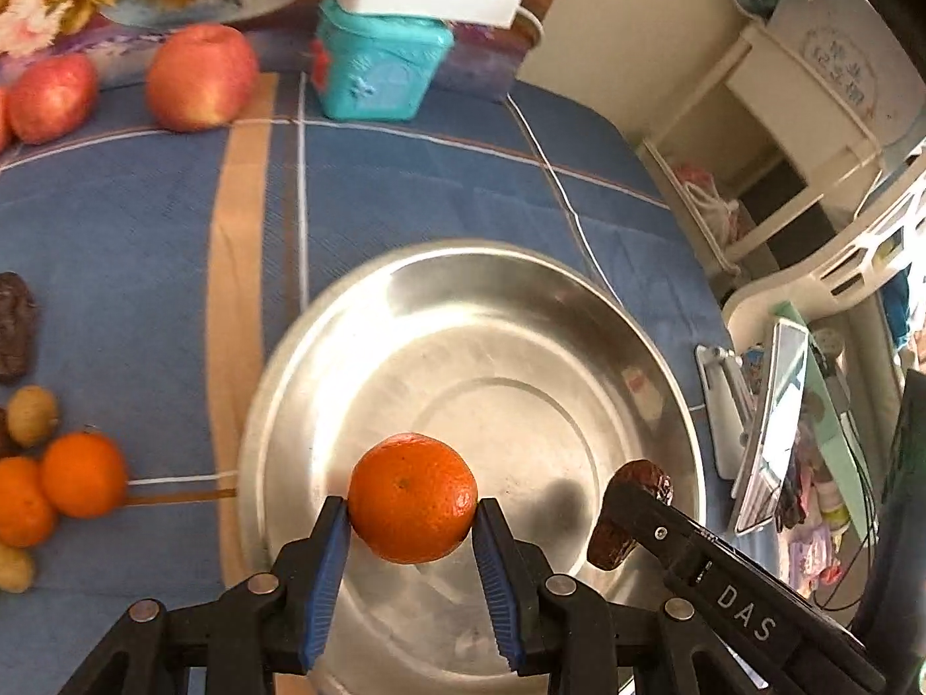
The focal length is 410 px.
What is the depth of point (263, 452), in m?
0.127
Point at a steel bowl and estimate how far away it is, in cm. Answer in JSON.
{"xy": [532, 304], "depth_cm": 20.5}
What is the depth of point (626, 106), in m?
0.367
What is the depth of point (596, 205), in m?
0.285
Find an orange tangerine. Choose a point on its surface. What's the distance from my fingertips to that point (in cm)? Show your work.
Where the fingertips would meet: at (404, 504), depth ≈ 13.1 cm
Orange tangerine: at (411, 497), depth ≈ 10.6 cm
Ahead = object depth − fingertip depth = 10.6 − 13.1 = -2.5 cm
Right of the fingertips ≈ 0.2 cm
Down from the fingertips ≈ -0.8 cm
Straight-line distance = √(ahead² + right² + down²) = √((-2.5)² + 0.2² + (-0.8)²) = 2.6 cm
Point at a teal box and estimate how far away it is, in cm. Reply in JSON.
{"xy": [380, 68], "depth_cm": 19.5}
